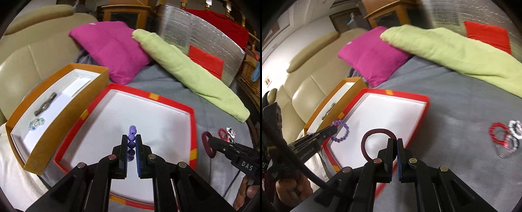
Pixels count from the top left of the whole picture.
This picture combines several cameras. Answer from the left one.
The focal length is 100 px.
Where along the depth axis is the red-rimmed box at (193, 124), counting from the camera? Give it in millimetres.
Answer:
226 millimetres
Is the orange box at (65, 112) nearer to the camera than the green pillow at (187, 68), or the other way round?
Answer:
the orange box
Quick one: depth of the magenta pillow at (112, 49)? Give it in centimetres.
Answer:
32.5 centimetres
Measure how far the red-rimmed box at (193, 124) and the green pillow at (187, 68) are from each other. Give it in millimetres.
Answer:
281 millimetres
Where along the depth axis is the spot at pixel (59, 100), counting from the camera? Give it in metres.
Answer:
0.261 metres
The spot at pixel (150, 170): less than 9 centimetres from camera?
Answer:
yep
